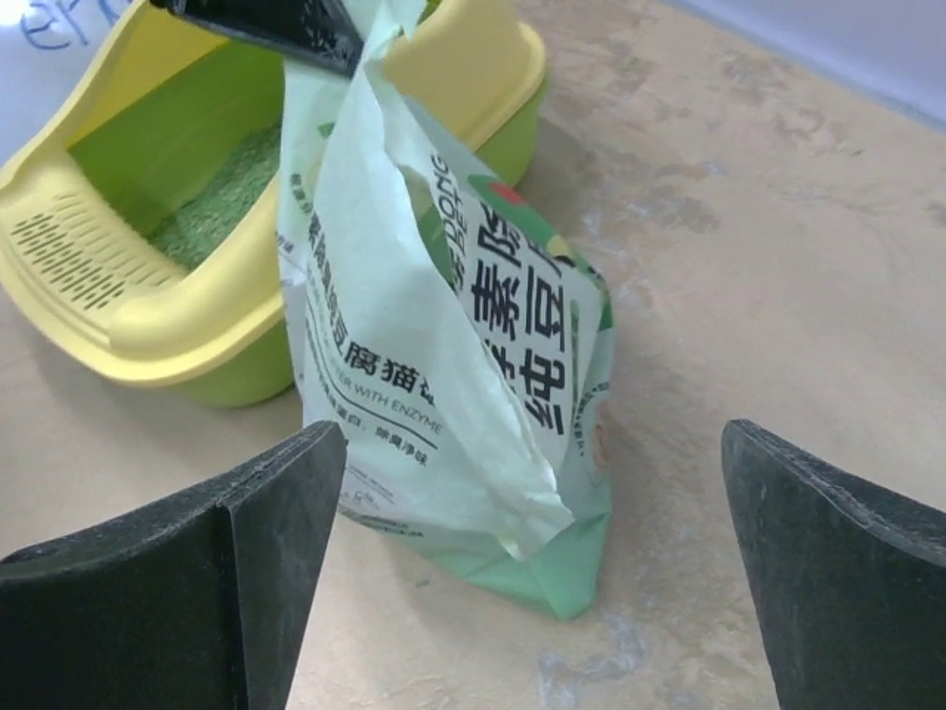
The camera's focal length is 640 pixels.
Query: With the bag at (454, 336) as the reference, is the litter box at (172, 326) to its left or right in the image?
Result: left
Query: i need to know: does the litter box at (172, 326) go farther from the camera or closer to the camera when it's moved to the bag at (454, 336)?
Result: closer
